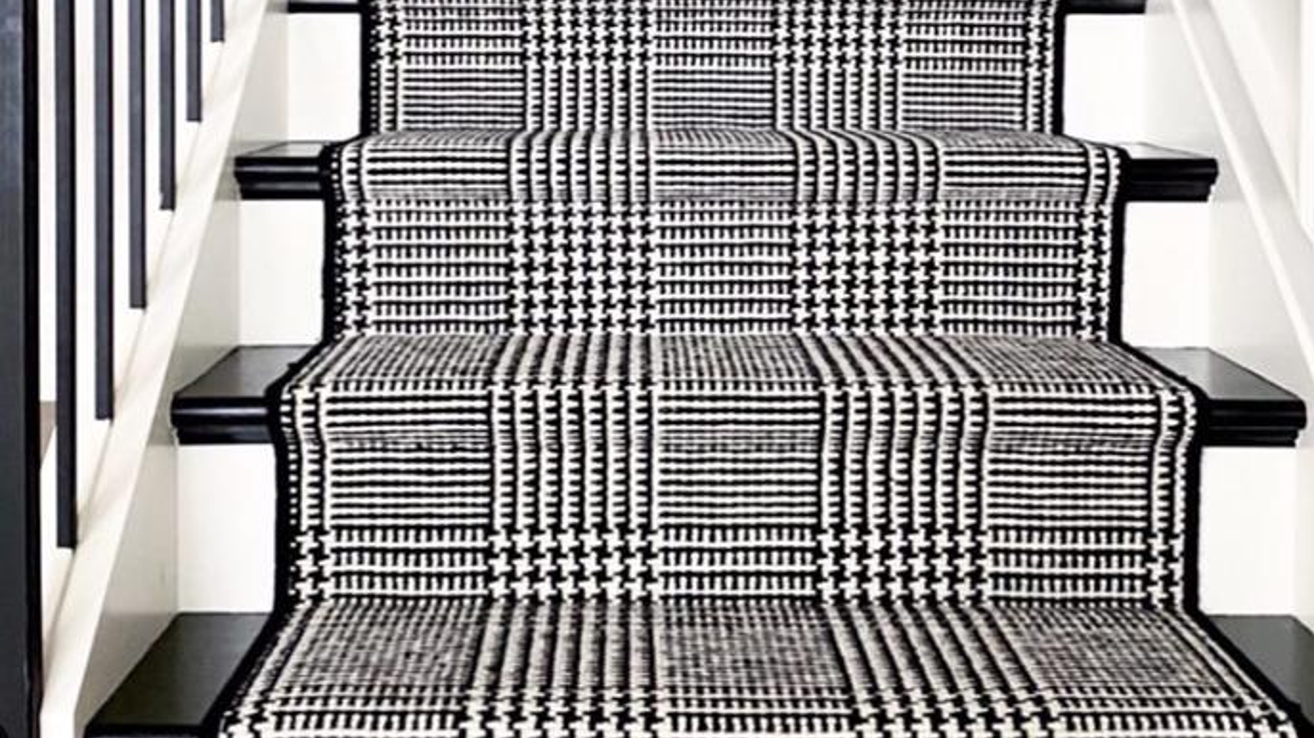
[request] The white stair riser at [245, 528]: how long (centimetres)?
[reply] 93 centimetres
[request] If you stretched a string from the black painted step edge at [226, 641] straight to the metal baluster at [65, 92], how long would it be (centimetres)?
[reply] 47 centimetres
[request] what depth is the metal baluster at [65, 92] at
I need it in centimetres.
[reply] 232 centimetres
